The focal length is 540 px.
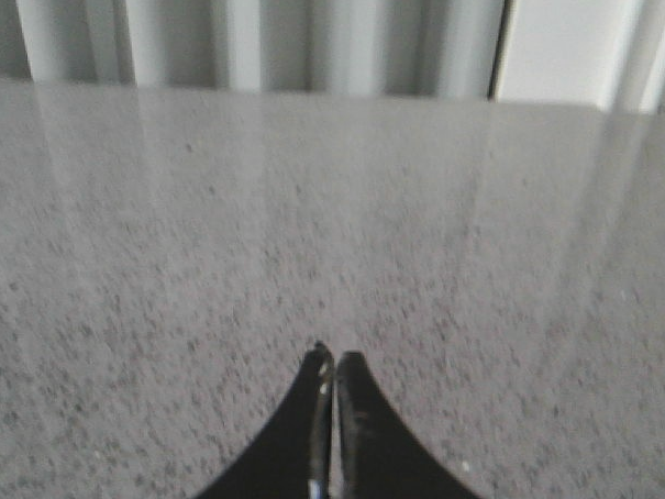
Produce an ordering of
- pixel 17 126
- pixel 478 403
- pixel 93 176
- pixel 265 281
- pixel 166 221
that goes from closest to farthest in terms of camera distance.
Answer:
pixel 478 403, pixel 265 281, pixel 166 221, pixel 93 176, pixel 17 126

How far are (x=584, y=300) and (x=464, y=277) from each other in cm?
5.8

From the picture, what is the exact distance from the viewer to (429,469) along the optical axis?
7.0cm

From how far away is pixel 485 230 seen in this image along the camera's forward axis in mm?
328

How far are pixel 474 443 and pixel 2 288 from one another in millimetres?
220

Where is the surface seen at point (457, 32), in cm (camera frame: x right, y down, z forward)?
(13.8, -24.0, 59.4)

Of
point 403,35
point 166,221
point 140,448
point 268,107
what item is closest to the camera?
point 140,448

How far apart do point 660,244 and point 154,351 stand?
0.29 meters

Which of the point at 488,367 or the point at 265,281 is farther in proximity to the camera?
the point at 265,281

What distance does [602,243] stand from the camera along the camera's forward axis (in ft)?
1.05

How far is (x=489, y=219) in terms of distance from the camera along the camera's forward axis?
1.123ft

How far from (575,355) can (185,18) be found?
0.54 metres

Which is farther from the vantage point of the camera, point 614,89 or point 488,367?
point 614,89

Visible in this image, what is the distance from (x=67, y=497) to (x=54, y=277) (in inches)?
5.13

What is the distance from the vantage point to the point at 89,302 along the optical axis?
24.9 cm

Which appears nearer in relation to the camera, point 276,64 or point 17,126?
point 17,126

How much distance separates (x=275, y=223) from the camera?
1.064 ft

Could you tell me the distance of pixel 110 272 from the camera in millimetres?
272

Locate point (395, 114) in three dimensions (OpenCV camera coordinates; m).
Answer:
(0.064, -0.138, 0.550)

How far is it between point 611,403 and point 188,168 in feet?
1.01

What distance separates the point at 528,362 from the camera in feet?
0.74

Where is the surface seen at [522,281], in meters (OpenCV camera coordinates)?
(0.098, 0.017, 0.278)

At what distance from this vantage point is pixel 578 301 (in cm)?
26.5
